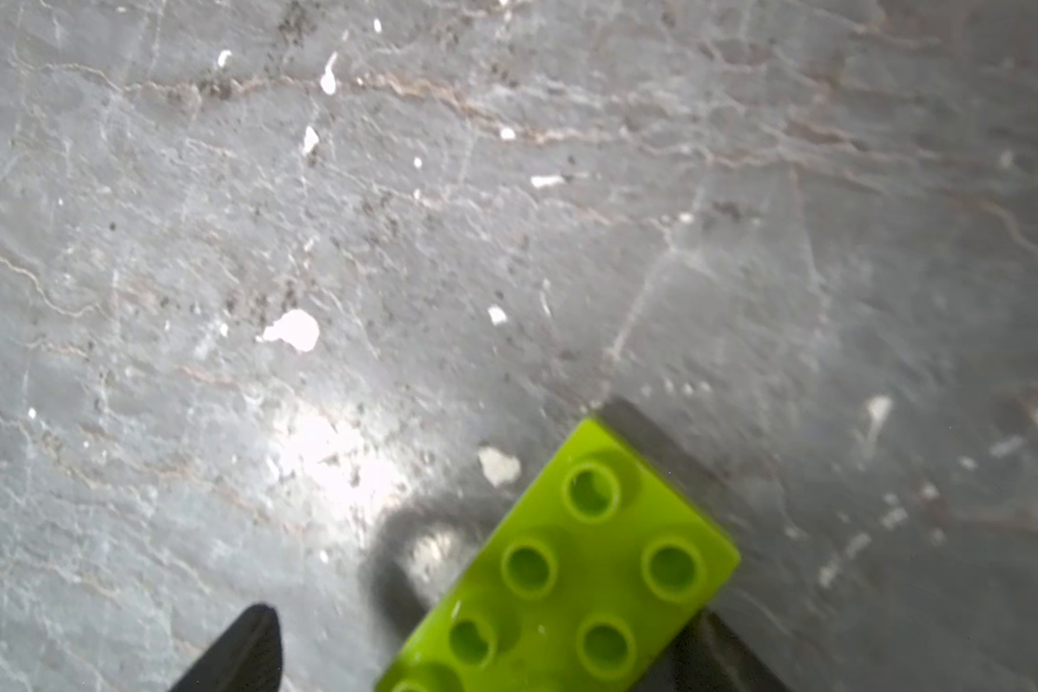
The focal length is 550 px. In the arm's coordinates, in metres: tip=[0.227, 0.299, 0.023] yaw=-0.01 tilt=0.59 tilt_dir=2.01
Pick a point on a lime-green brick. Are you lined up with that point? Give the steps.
Lime-green brick: pixel (558, 618)
Spot straight below the gripper: (474, 633)
Error right in the image ≈ 0.014 m
Error up in the image ≈ 0.004 m
Image right, in the arm's axes = (cos(yaw), sin(yaw)) = (cos(-0.01), sin(-0.01)) = (1.000, -0.010)
Image up, in the arm's axes = (-sin(yaw), cos(yaw)) = (0.010, 1.000)
Move = error right × image right + error up × image up = 0.014 × (1.000, -0.010) + 0.004 × (0.010, 1.000) = (0.014, 0.004) m
New position = tip + move = (0.227, 0.299) + (0.014, 0.004) = (0.241, 0.303) m
Length of the move = √(0.014² + 0.004²) = 0.015 m
Lined up (within 0.02 m)? 0.015 < 0.02, so yes
